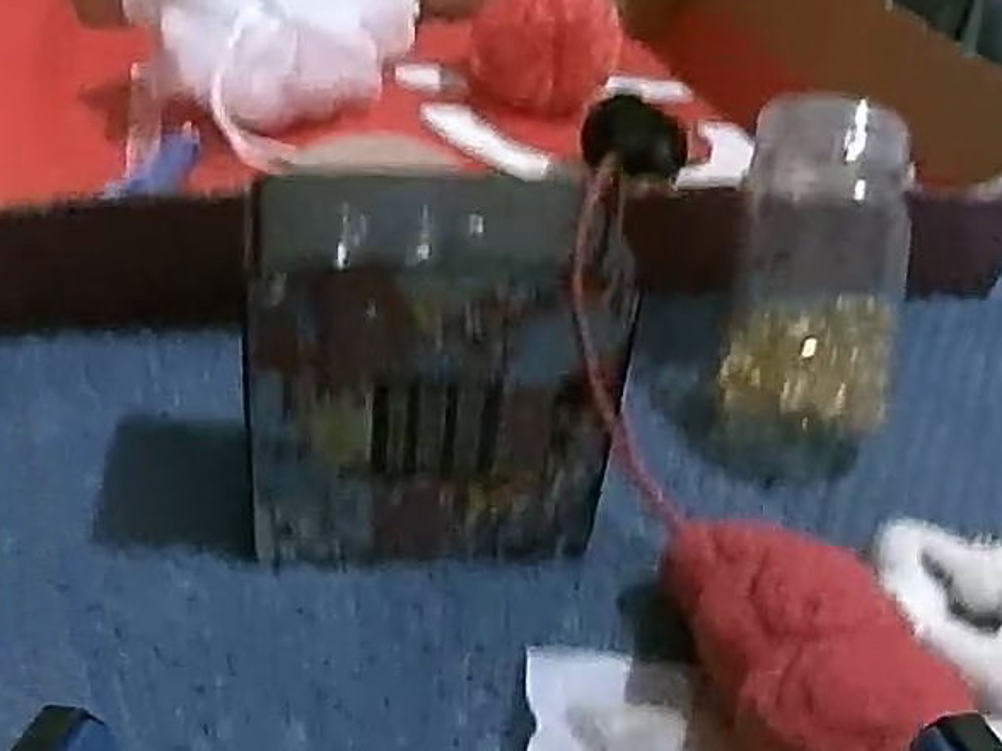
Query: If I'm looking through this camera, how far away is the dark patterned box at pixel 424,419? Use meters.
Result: 0.184
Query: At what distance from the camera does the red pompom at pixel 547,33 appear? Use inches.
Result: 14.6
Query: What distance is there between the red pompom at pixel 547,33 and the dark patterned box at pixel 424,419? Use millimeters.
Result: 240
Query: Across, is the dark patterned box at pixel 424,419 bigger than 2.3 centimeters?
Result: Yes.
